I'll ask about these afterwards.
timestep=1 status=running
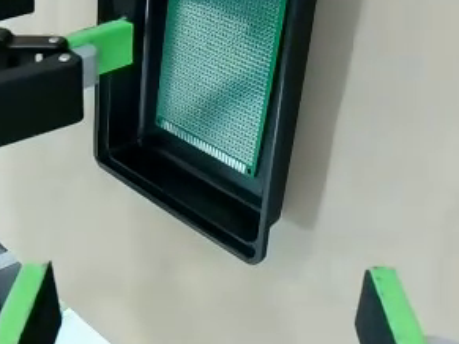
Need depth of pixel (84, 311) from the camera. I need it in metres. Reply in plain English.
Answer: It's roughly 0.488 m from the lens.
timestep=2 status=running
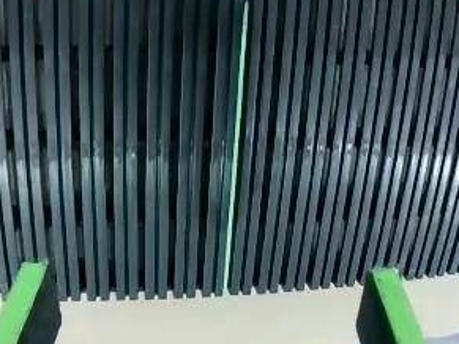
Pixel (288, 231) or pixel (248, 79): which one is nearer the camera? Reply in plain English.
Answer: Closer: pixel (248, 79)
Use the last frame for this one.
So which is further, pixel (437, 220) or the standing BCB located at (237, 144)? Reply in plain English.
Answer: The more distant is pixel (437, 220).
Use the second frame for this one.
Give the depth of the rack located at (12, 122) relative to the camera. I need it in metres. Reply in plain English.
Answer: 0.254 m, roughly.
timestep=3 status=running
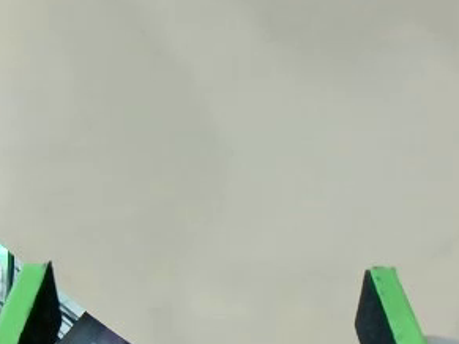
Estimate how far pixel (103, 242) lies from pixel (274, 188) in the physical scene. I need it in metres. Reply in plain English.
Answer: Around 0.185 m.
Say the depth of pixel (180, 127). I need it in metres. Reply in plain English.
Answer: Looks like 0.360 m.
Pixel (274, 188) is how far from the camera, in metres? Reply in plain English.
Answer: Looks like 0.329 m.
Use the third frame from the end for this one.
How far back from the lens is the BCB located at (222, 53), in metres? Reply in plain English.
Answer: Approximately 0.297 m.
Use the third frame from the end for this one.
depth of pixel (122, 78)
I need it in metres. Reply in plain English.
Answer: Estimated at 0.334 m.
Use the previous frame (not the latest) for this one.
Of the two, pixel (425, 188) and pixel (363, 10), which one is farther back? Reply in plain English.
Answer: That would be pixel (425, 188).
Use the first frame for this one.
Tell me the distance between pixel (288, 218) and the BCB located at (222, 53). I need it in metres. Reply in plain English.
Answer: Around 0.095 m, point to point.
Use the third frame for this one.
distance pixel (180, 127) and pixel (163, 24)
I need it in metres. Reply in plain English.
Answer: Best guess: 0.066 m.
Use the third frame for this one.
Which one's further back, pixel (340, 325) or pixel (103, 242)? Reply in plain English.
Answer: Pixel (103, 242) sits farther back.
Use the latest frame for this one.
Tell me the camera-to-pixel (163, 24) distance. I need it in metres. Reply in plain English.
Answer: Roughly 0.345 m.
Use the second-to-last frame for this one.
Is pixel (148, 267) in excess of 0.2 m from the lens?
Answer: yes
